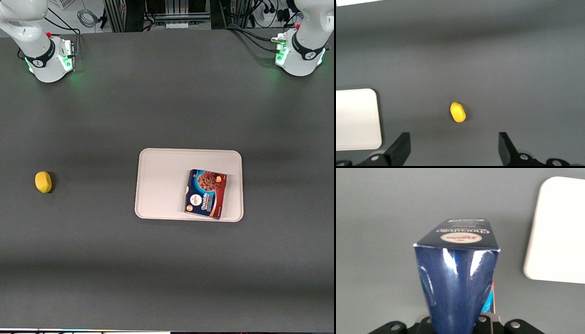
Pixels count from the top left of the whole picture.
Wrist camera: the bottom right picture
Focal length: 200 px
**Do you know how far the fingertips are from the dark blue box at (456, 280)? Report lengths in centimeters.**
7.9 cm

